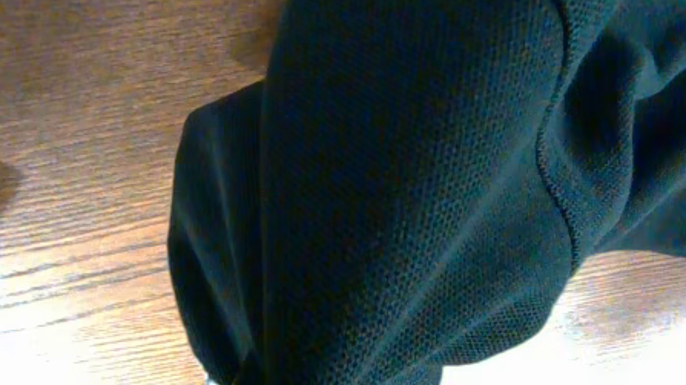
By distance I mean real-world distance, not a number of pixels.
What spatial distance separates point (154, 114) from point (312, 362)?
11.2cm

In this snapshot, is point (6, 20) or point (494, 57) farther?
point (6, 20)

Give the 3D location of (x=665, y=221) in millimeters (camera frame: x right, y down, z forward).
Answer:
(122, 11, 203)

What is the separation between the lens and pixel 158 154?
0.523 ft

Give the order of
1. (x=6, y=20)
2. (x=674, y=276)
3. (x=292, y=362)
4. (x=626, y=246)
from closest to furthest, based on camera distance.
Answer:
1. (x=292, y=362)
2. (x=6, y=20)
3. (x=626, y=246)
4. (x=674, y=276)

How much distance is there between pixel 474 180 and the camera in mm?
80

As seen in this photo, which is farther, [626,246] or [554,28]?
[626,246]

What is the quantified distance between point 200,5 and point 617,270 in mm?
196

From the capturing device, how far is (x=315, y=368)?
0.241 ft

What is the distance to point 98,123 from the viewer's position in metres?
0.152

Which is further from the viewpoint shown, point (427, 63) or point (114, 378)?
point (114, 378)

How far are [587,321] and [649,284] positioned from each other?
3.1 centimetres

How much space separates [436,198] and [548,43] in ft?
0.100

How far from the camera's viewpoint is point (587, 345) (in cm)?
22.8

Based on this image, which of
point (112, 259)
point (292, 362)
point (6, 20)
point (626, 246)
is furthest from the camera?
point (626, 246)

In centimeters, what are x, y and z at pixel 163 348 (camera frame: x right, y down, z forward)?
(-6.7, 5.8, 17.8)

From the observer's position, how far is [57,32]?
0.467ft

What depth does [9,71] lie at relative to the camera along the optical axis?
14.1 centimetres

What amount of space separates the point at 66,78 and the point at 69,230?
5.0 centimetres

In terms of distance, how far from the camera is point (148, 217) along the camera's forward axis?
164 millimetres

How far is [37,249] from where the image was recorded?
0.515ft

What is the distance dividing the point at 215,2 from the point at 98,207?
77mm

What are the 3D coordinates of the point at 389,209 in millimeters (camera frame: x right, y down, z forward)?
(7, 3, 76)
